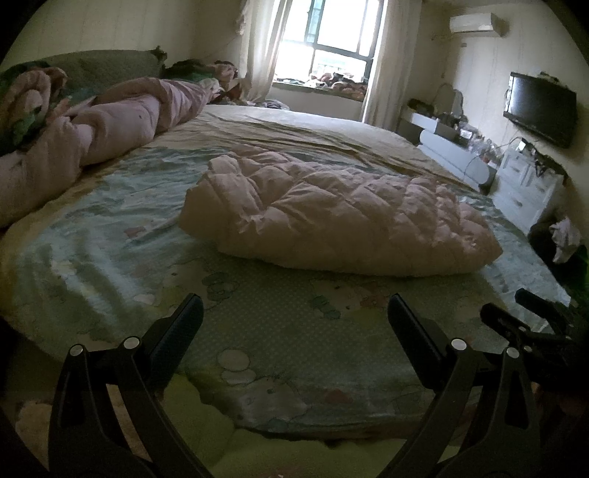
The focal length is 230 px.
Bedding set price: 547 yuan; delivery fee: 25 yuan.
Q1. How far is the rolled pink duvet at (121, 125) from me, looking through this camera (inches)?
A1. about 21.3 inches

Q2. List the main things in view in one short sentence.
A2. A bed with pink quilted bedding, a window with curtains, a wall-mounted TV, an air conditioner, a white cabinet and black gripper fingers are in view.

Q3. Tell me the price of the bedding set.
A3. 547 yuan

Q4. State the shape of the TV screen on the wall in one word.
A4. Rectangular

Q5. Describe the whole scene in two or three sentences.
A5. This is a lived-in bedroom with a wide bed covered by a patterned greenish-blue sheet, with folded pink bedding lying on top. A bright window with pale curtains is at the back, and a TV and an air conditioner are mounted on the right side. Black gripper fingers show in the foreground.

